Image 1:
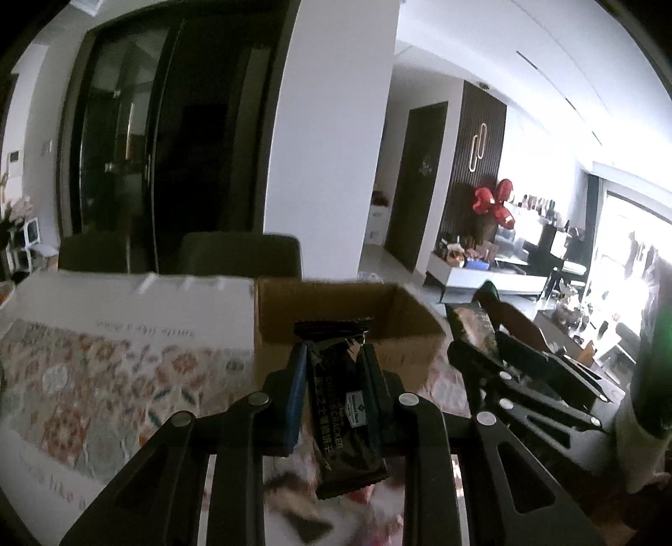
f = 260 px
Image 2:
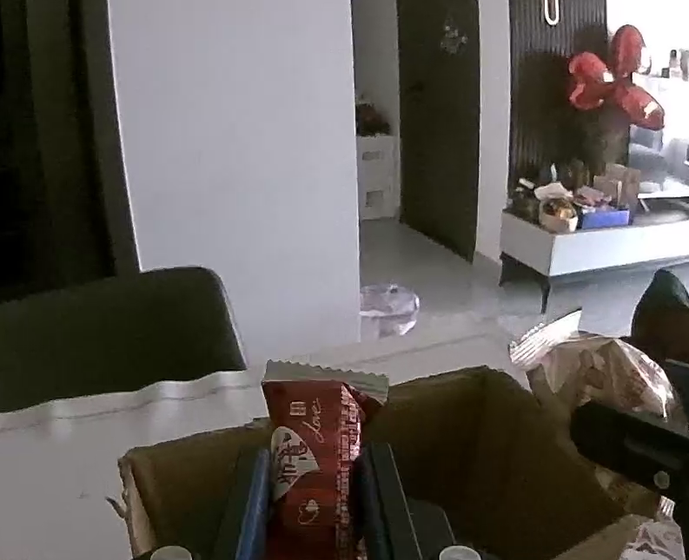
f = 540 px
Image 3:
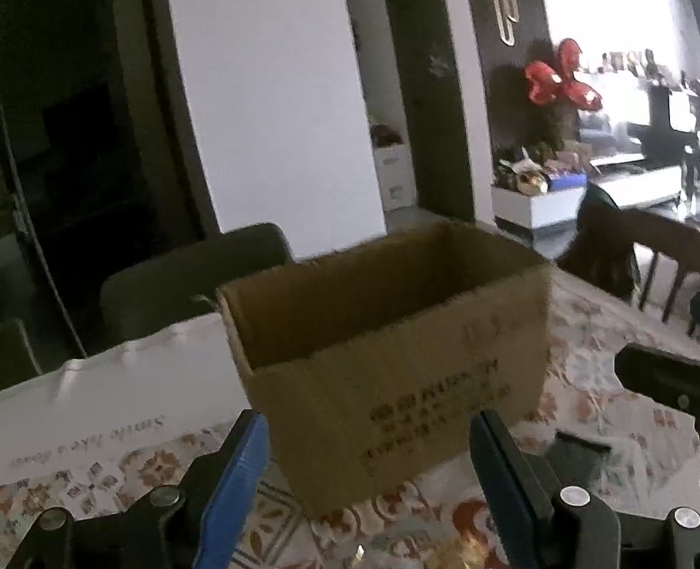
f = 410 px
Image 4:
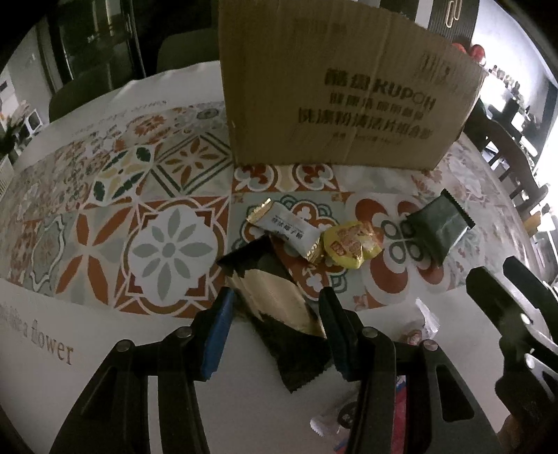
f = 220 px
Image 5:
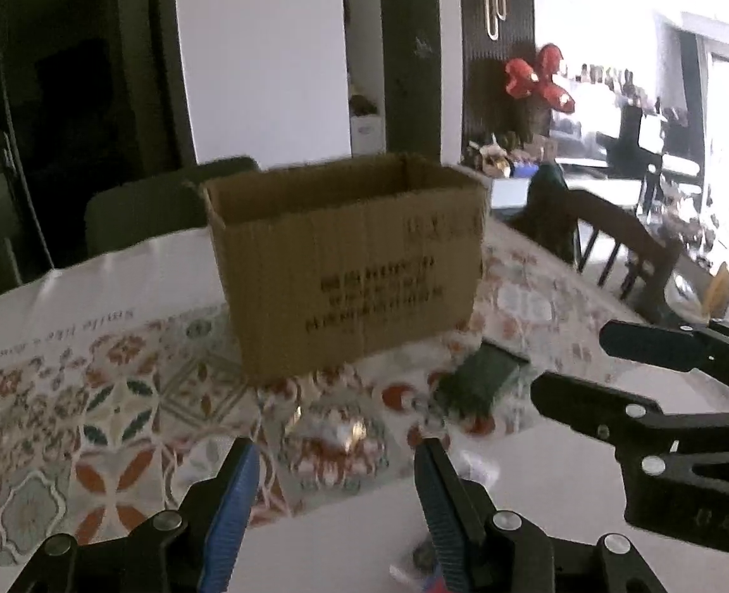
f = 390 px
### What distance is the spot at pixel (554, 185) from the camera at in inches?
28 inches.

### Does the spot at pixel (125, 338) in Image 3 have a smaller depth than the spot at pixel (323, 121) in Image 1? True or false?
True.

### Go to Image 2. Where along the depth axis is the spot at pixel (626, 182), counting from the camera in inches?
95 inches.

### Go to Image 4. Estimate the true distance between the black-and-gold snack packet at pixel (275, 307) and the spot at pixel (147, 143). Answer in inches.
9 inches.

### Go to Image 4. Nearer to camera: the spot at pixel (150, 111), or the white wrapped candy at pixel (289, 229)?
The white wrapped candy at pixel (289, 229).

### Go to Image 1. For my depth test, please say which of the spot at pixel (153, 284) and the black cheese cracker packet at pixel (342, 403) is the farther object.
The spot at pixel (153, 284).

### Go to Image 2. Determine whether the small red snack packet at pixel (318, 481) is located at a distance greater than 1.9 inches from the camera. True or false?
True.

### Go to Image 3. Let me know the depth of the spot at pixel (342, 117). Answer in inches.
54 inches.

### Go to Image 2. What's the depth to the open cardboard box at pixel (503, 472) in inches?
13 inches.

